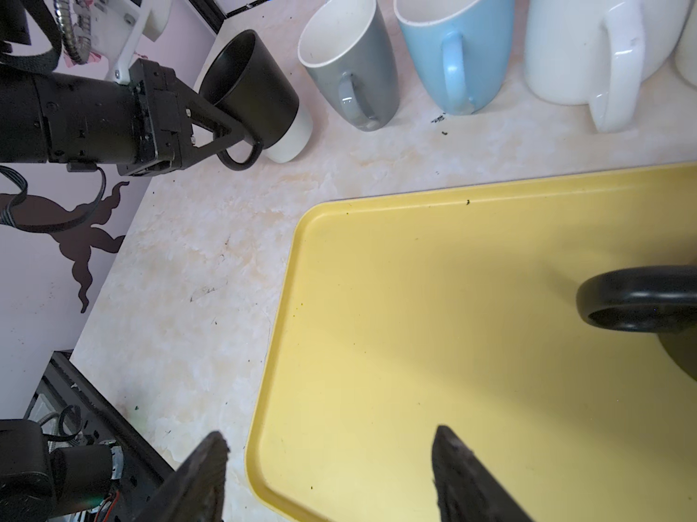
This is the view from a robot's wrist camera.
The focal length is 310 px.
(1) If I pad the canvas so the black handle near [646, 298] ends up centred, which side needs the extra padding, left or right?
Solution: right
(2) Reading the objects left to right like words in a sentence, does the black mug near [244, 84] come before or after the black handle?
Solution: before
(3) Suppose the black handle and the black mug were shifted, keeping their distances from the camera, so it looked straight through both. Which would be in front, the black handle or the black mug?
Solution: the black handle
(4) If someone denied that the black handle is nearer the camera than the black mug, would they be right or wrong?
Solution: wrong
